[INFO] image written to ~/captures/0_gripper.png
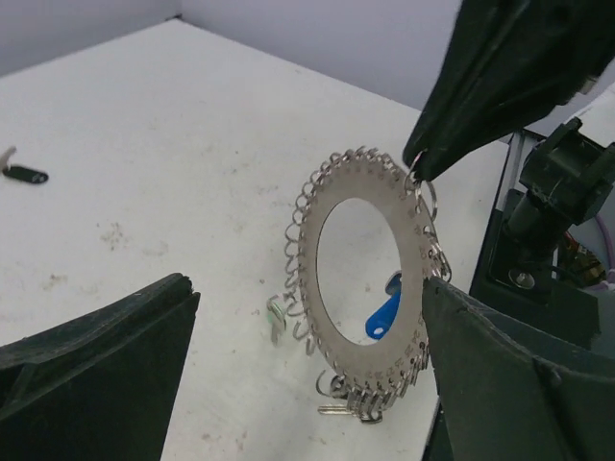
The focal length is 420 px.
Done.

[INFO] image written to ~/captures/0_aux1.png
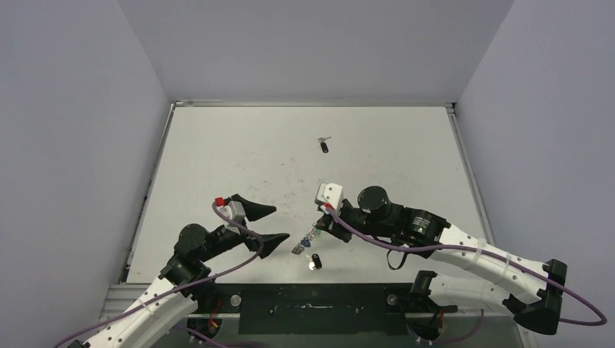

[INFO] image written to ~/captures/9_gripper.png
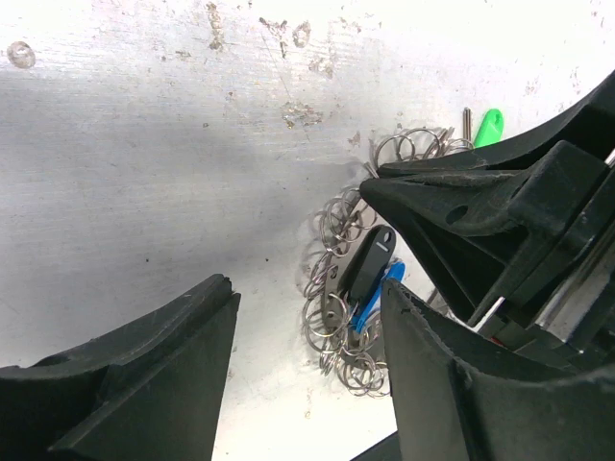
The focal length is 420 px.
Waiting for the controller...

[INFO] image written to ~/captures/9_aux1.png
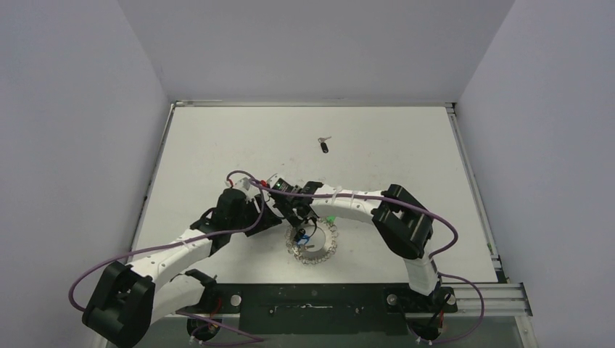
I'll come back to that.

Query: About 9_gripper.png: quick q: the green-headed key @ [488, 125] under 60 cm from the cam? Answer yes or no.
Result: Yes.
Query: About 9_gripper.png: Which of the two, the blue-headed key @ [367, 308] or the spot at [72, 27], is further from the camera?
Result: The blue-headed key @ [367, 308], I'd say.
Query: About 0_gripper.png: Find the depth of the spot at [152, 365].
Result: The spot at [152, 365] sits about 11.3 cm away.
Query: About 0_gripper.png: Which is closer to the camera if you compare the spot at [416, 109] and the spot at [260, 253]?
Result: the spot at [260, 253]
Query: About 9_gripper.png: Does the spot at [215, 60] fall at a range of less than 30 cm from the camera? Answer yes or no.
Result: Yes.
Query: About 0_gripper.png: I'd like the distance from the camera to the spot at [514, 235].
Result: Depth: 49.6 cm.
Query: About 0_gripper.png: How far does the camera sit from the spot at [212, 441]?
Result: Depth: 30.4 cm.
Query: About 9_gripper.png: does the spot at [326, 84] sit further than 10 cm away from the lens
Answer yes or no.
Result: Yes.
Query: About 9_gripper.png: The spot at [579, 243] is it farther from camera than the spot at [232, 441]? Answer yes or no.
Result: No.
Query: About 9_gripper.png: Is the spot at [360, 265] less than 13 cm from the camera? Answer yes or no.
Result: No.
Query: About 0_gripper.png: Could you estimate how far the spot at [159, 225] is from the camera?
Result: 44.9 cm, roughly.
